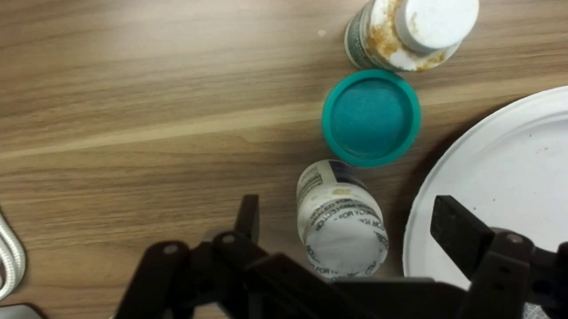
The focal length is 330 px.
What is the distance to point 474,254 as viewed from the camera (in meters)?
0.126

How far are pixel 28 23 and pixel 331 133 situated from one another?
212 millimetres

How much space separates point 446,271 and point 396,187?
7.7 cm

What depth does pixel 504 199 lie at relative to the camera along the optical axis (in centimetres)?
23.3

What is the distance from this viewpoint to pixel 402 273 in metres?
0.252

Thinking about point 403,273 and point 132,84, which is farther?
point 403,273

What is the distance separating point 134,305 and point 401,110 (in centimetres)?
14.7

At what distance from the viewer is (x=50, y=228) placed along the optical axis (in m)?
0.250

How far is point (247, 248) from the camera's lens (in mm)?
109

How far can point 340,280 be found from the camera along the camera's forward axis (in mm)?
101

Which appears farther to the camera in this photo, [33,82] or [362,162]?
[33,82]

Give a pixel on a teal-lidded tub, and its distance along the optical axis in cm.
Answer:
(372, 119), 17.2 cm

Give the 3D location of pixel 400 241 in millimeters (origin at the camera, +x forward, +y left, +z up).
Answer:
(245, -87, -60)

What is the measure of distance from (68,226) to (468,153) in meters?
0.292

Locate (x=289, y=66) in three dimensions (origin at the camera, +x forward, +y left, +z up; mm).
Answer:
(216, -3, 63)

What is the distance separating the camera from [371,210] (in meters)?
0.160

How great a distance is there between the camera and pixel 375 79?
6.57 inches

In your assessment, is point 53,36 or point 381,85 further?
point 53,36
